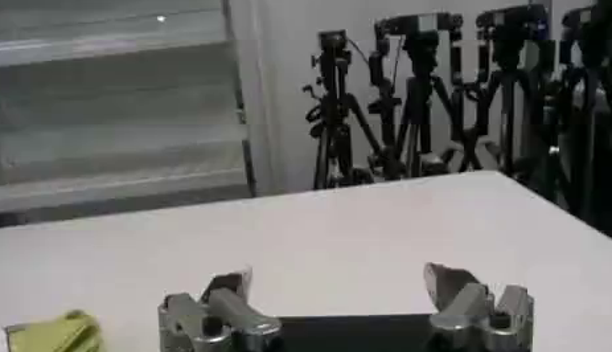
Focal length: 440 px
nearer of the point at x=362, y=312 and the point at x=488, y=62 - the point at x=362, y=312
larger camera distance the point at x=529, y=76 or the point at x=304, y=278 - the point at x=529, y=76
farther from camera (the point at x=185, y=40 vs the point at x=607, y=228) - the point at x=607, y=228
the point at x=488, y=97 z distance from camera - 1.4 m
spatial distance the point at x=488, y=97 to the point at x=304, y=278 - 1.1 m
